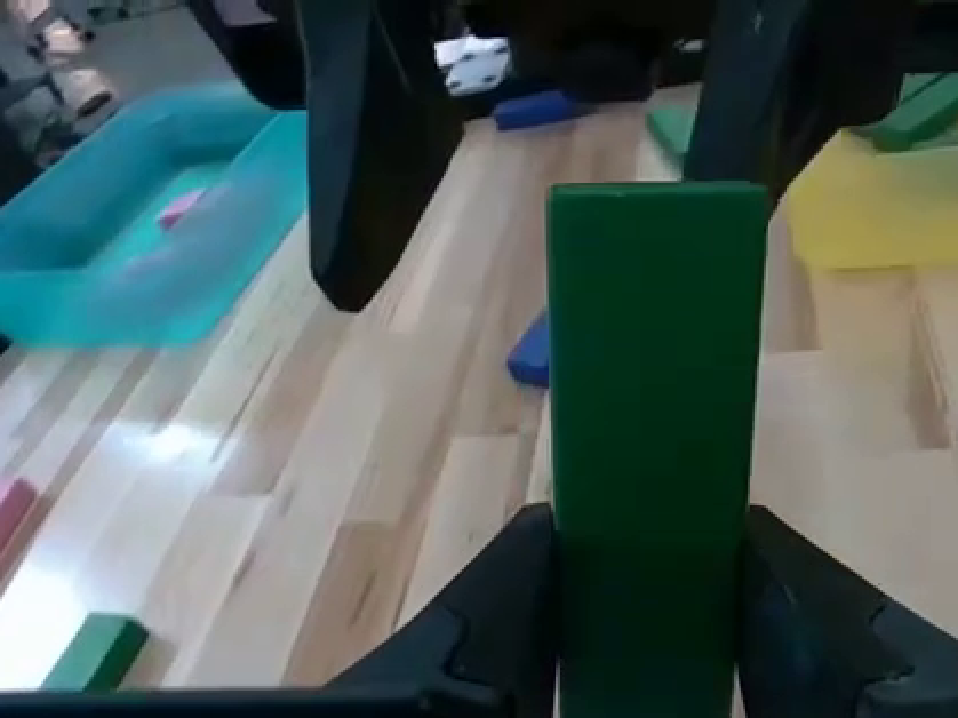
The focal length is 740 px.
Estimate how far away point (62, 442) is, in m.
0.429
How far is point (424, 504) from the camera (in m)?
0.337
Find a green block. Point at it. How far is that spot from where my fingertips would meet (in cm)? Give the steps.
Where the fingertips would meet: pixel (640, 547), depth ≈ 11.0 cm
Green block: pixel (655, 243), depth ≈ 8.2 cm
Ahead = object depth − fingertip depth = 8.2 − 11.0 = -2.8 cm
Right of the fingertips ≈ -0.1 cm
Down from the fingertips ≈ -3.8 cm
Straight-line distance = √(ahead² + right² + down²) = √((-2.8)² + (-0.1)² + (-3.8)²) = 4.7 cm
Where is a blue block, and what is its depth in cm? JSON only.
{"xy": [538, 110], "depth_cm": 56.8}
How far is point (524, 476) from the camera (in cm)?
33.5
